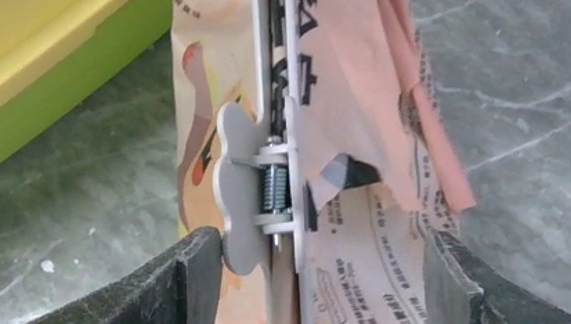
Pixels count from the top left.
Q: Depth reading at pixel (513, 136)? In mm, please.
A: 336 mm
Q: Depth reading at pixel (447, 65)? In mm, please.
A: 355 mm
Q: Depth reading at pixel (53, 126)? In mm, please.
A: 367 mm
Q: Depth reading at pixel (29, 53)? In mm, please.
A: 282 mm
